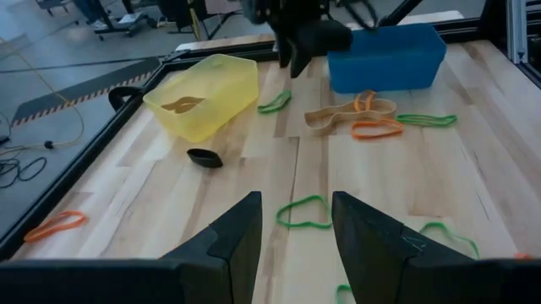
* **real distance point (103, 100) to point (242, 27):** 1794 mm
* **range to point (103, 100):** 2686 mm
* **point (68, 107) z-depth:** 2687 mm
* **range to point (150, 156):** 463 mm
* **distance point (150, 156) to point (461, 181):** 456 mm
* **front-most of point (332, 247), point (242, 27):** point (332, 247)
